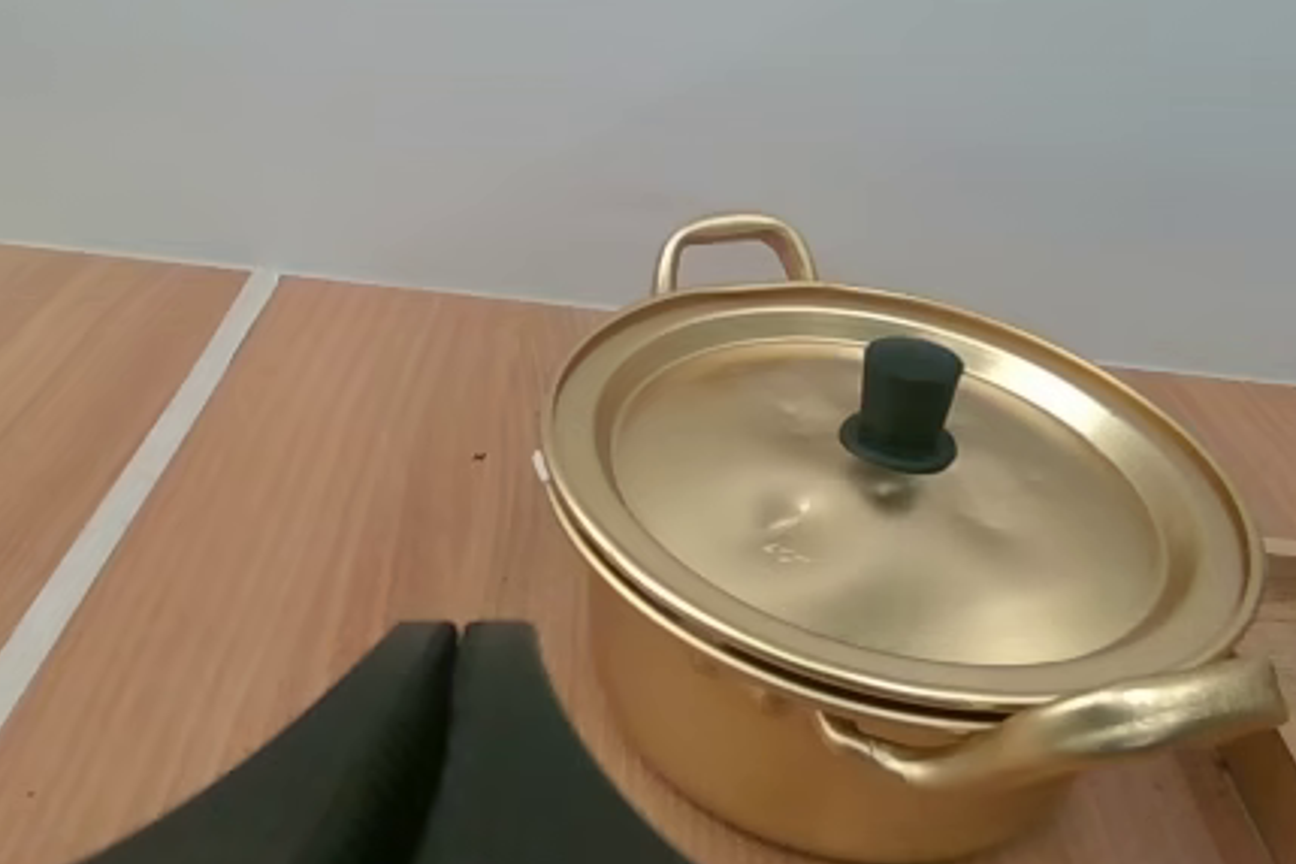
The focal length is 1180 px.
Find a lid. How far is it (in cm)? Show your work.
Position in the image: (880, 490)
Edges: (574, 355), (1227, 648)
Span in pixels = √((1227 − 574)² + (648 − 355)²) = 716 px
Real span ≈ 16.5 cm
Distance from the camera = focal length × real span / span in pixels = 1180 × 16.5 / 716 = 27.2 cm
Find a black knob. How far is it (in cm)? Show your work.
Position in the image: (892, 430)
Edges: (891, 466), (930, 342)
Span in pixels = √((930 − 891)² + (466 − 342)²) = 130 px
Real span ≈ 3.0 cm
Distance from the camera = focal length × real span / span in pixels = 1180 × 3.0 / 130 = 27.2 cm
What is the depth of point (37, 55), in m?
0.45
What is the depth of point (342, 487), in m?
0.38
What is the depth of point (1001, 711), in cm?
21.3
